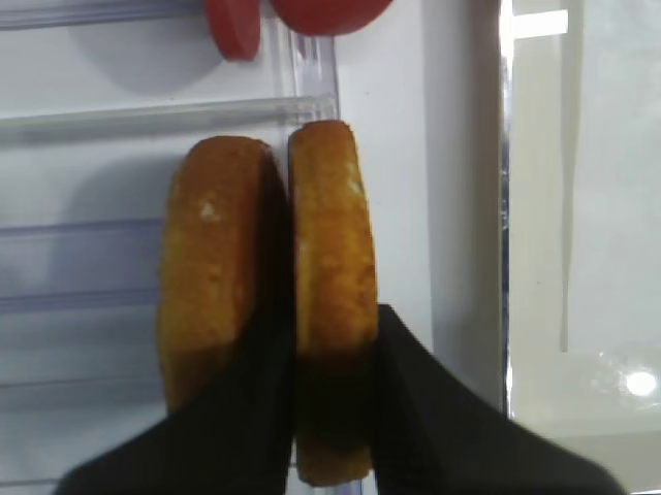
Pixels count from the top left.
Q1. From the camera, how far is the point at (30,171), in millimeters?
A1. 195

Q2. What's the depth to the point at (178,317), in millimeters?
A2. 97

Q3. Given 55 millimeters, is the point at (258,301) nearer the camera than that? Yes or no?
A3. No

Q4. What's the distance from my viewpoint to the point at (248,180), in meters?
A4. 0.112

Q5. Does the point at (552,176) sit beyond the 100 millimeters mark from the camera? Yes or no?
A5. Yes

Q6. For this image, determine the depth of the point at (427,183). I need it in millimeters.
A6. 196

